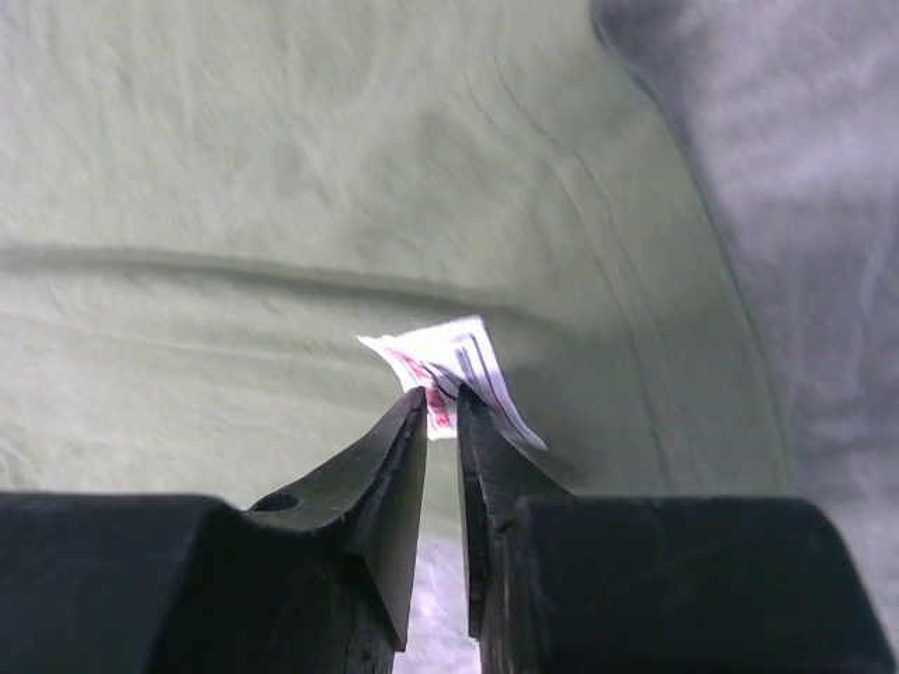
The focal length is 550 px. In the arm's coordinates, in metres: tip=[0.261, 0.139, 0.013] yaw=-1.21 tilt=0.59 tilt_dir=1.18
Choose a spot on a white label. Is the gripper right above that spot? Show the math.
White label: at (444, 357)
Going straight down, the gripper lands at: (443, 400)
Error right in the image ~ 0.001 m
Error up in the image ~ 0.015 m
Image right, in the arm's axes = (cos(yaw), sin(yaw)) = (cos(-1.21), sin(-1.21)) = (0.353, -0.936)
Image up, in the arm's axes = (-sin(yaw), cos(yaw)) = (0.936, 0.353)
Move = error right * image right + error up * image up = 0.001 * (0.353, -0.936) + 0.015 * (0.936, 0.353) = (0.014, 0.004) m
New position = tip + move = (0.261, 0.139) + (0.014, 0.004) = (0.275, 0.143) m
Length of the move = sqrt(0.014**2 + 0.004**2) = 0.015 m
Lined up (within 0.02 m)? 0.015 < 0.02, so yes
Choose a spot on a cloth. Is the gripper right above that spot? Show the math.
Cloth: at (247, 186)
Going straight down, the gripper lands at: (443, 400)
Error right in the image ~ -0.062 m
Error up in the image ~ 0.051 m
Image right, in the arm's axes = (cos(yaw), sin(yaw)) = (cos(-1.21), sin(-1.21)) = (0.353, -0.936)
Image up, in the arm's axes = (-sin(yaw), cos(yaw)) = (0.936, 0.353)
Move = error right * image right + error up * image up = -0.062 * (0.353, -0.936) + 0.051 * (0.936, 0.353) = (0.026, 0.076) m
New position = tip + move = (0.261, 0.139) + (0.026, 0.076) = (0.287, 0.215) m
Length of the move = sqrt(0.026**2 + 0.076**2) = 0.080 m
Lined up (within 0.02 m)? 0.080 >= 0.02, so no
